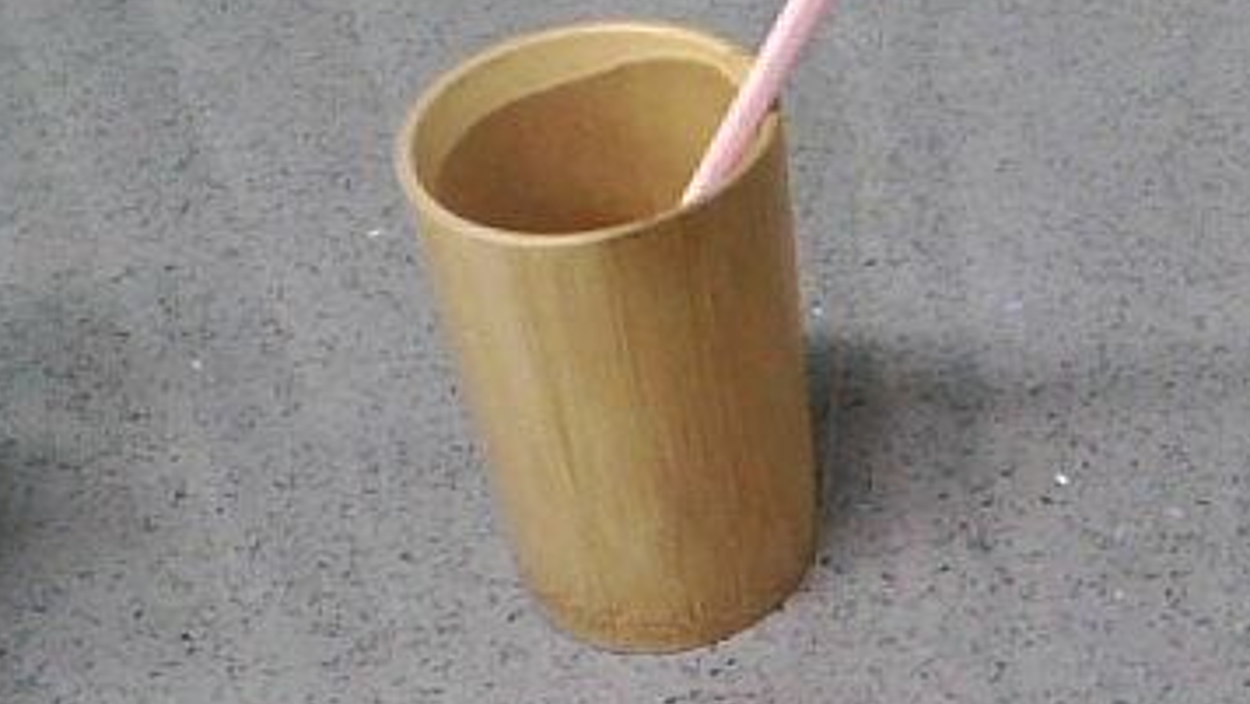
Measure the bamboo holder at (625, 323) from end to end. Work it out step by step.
True size ≈ 14.7 cm
Edge pixels: (556, 28), (728, 631)
Apparent size = √((728 − 556)² + (631 − 28)²) = 627 px
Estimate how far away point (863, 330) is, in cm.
51.0
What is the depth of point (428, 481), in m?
0.473
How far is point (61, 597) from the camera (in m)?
0.449
